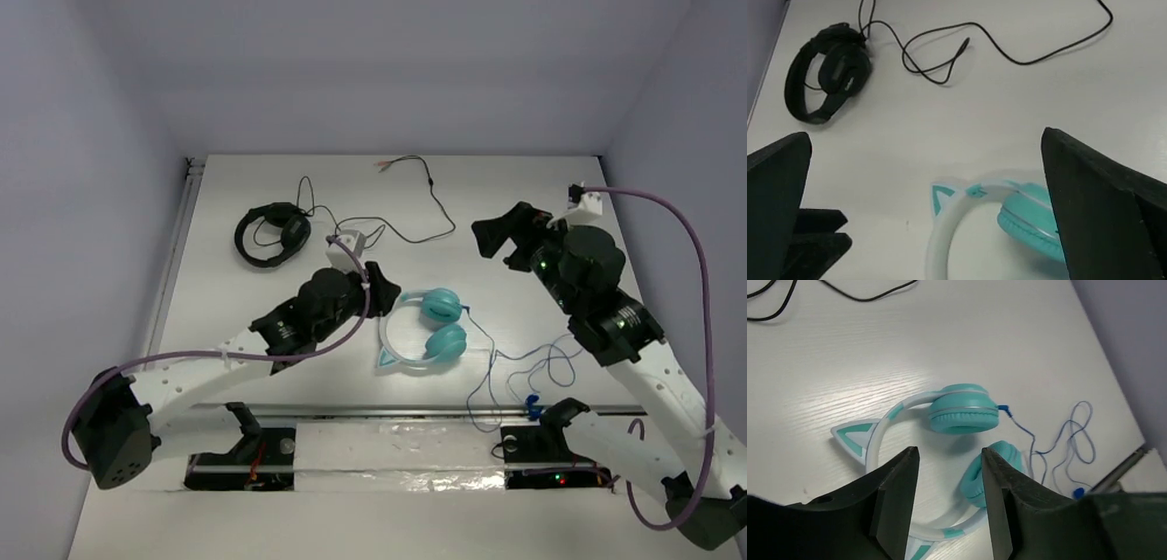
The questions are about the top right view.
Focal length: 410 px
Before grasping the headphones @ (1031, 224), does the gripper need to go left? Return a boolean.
False

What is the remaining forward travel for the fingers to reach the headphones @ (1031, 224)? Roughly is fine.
6 cm

